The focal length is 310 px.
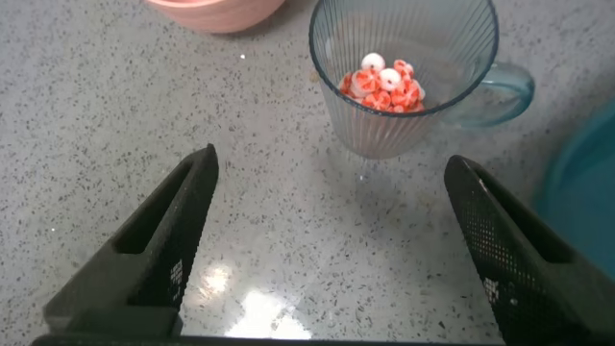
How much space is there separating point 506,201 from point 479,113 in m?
0.168

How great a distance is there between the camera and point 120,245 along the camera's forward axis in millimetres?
79

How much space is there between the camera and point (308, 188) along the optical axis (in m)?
0.240

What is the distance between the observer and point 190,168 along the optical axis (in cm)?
10.4

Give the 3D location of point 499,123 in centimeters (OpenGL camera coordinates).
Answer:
(14.3, 3.9, -22.9)

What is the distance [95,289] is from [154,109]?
23.6cm

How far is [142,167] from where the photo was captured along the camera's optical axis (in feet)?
0.852

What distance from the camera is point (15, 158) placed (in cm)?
27.5

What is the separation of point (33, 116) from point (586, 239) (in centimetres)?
45.2

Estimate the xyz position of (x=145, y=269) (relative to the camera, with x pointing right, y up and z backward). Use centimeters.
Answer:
(-3.7, -2.2, -7.2)

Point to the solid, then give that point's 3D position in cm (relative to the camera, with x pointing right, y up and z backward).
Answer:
(381, 86), at (5.3, 6.2, -21.4)

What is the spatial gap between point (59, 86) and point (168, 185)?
0.912ft

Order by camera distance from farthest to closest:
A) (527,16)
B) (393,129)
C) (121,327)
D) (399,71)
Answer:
1. (527,16)
2. (399,71)
3. (393,129)
4. (121,327)

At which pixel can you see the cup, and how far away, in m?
(404, 66), 0.212 m

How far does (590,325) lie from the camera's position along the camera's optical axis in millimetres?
61

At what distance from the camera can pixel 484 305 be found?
0.210 metres

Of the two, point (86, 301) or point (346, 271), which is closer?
point (86, 301)

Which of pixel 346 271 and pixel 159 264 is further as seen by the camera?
pixel 346 271

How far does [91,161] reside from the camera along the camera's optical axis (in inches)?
10.47
